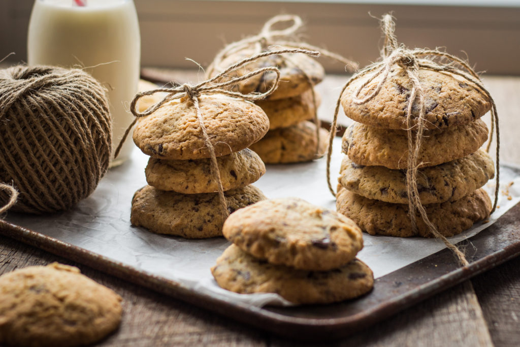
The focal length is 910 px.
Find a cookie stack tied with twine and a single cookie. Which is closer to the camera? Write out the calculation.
Cookie stack tied with twine: pixel (416, 146), depth ≈ 43.8 cm
Single cookie: pixel (290, 279), depth ≈ 39.7 cm
Comparison: 39.7 < 43.8
Closer: single cookie
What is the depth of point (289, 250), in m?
0.390
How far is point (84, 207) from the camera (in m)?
0.503
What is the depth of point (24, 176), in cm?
46.5
